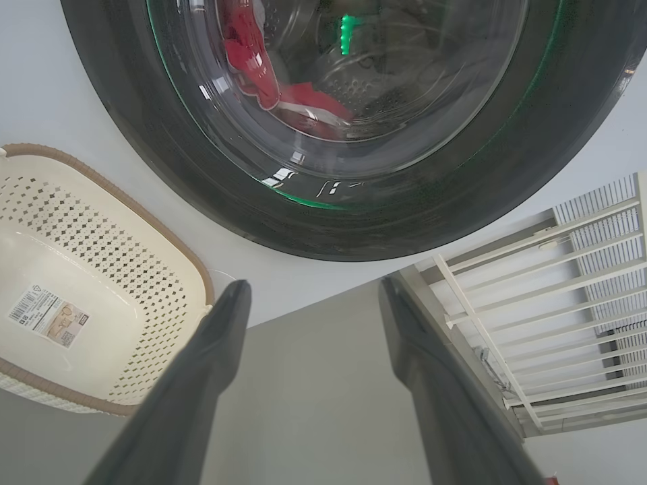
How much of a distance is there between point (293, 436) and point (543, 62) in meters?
0.726

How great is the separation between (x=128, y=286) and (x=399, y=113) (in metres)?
0.459

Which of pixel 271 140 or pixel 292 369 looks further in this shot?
pixel 292 369

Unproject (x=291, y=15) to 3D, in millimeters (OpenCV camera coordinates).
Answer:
(-39, -276, 388)

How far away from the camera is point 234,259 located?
50.0cm

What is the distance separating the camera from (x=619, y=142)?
337 mm

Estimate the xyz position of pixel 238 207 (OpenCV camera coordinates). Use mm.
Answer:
(-100, -39, 380)

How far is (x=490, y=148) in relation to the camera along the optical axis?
12.78 inches

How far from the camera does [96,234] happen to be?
17.31 inches

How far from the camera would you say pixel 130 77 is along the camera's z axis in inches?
11.79

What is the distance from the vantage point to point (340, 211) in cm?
38.1

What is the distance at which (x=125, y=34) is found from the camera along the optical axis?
0.279 metres

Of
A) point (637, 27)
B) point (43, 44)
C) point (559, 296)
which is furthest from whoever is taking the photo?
point (559, 296)

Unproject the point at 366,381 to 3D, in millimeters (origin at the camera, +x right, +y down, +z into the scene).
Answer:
(129, 422, 999)

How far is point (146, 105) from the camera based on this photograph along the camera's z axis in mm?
315

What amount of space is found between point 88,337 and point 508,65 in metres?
0.584

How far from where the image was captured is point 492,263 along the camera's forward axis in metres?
1.624

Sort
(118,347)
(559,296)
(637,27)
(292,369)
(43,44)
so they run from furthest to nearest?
1. (559,296)
2. (292,369)
3. (118,347)
4. (43,44)
5. (637,27)

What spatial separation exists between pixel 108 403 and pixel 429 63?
0.507 meters

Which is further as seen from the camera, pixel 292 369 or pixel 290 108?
pixel 292 369

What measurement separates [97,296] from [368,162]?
426mm

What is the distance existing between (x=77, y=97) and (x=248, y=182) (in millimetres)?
219

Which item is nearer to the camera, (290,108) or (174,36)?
(174,36)
